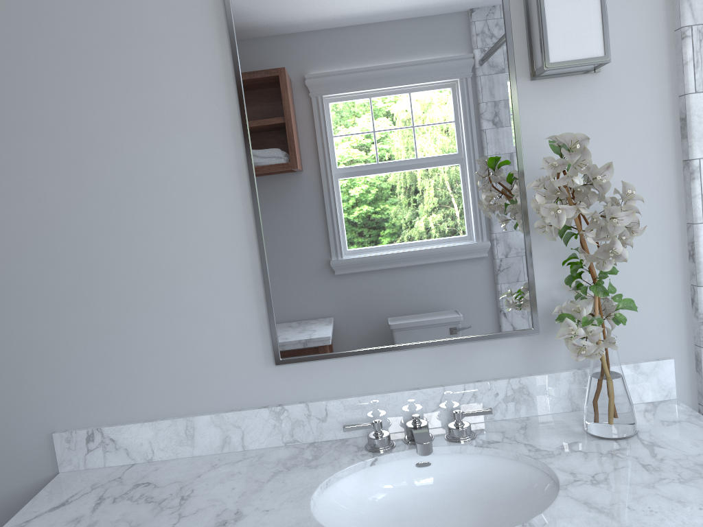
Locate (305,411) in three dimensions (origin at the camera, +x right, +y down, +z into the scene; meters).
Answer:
(-0.12, 0.39, 1.61)

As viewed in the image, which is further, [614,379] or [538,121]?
[538,121]

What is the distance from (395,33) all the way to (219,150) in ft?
1.74

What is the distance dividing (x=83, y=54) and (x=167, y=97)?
0.23 metres

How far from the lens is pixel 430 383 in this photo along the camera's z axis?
163 centimetres

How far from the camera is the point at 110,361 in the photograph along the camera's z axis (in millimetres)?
1617

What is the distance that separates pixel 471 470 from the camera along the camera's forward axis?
149 centimetres

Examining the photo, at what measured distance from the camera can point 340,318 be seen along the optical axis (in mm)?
1578

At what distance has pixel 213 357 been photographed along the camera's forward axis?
5.30 ft

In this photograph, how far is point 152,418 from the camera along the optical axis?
1634 millimetres

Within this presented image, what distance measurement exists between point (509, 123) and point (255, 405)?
99 centimetres

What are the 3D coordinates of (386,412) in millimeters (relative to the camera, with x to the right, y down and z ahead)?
(92, 394, 1612)

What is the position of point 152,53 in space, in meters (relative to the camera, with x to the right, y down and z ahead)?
(-0.50, -0.53, 1.53)

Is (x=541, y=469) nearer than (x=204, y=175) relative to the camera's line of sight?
Yes

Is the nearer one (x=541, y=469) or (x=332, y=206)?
(x=541, y=469)

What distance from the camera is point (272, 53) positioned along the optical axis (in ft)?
4.94

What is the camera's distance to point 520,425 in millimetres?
1565

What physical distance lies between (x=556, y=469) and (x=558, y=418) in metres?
0.29

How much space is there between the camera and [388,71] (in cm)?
151

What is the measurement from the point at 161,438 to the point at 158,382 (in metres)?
0.15

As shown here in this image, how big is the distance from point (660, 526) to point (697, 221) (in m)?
0.81
